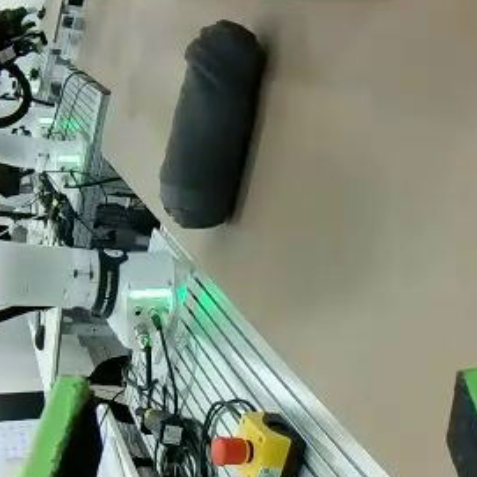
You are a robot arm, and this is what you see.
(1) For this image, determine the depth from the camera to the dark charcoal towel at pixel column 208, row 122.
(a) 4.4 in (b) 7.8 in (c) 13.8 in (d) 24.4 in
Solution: d
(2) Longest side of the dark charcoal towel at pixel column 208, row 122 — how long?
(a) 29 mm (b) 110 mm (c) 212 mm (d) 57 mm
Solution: c
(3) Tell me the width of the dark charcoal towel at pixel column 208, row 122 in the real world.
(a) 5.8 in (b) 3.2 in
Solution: b
